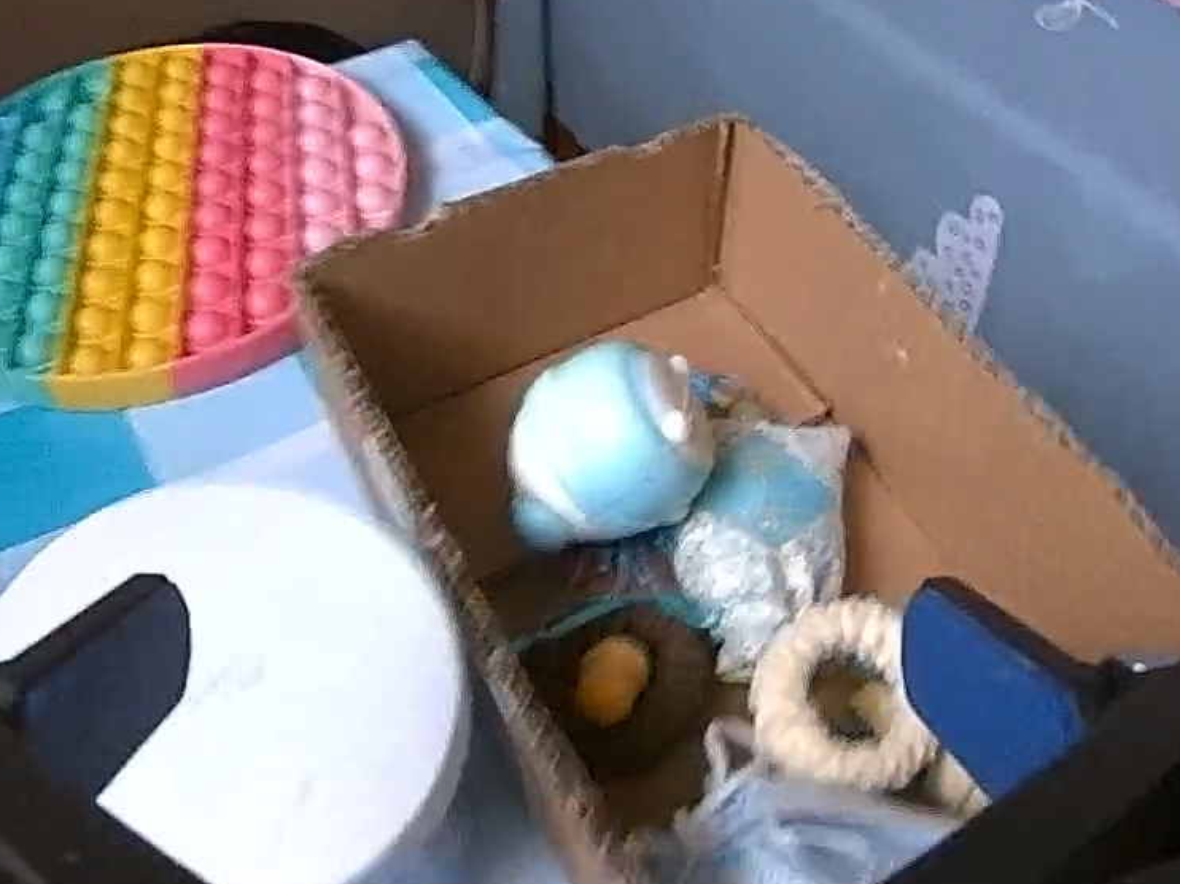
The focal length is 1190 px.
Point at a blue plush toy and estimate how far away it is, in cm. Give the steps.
Pixel: (605, 452)
Opposite edges: (505, 456), (712, 424)
Apparent span = √((712 − 505)² + (456 − 424)²) = 209 px
Actual span ≈ 5.0 cm
Distance from the camera = focal length × actual span ÷ apparent span = 1190 × 5.0 ÷ 209 = 28.5 cm
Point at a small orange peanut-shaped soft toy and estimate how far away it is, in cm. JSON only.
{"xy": [613, 678], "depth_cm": 26.1}
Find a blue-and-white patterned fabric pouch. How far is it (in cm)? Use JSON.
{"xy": [760, 539], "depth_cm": 28.1}
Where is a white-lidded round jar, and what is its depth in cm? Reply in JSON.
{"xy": [307, 722], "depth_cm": 20.2}
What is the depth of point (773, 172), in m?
0.33
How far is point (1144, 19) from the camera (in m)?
0.77
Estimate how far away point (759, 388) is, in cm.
34.4
